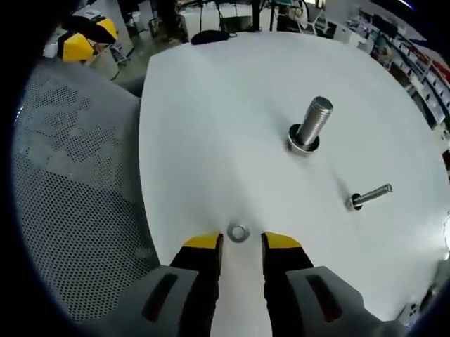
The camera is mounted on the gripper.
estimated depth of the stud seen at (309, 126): 118 mm
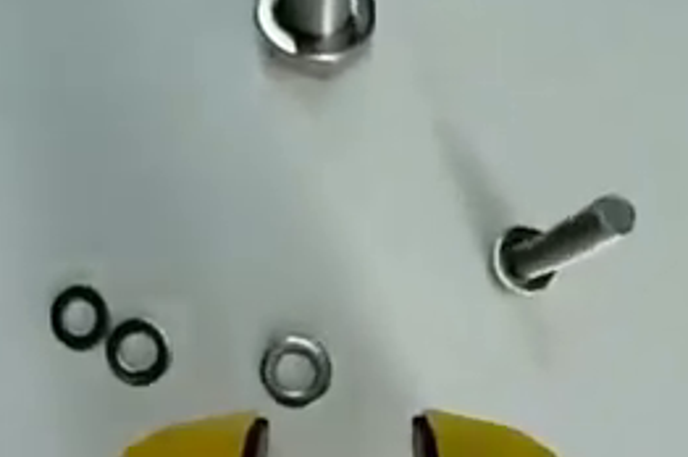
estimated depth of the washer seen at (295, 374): 146 mm
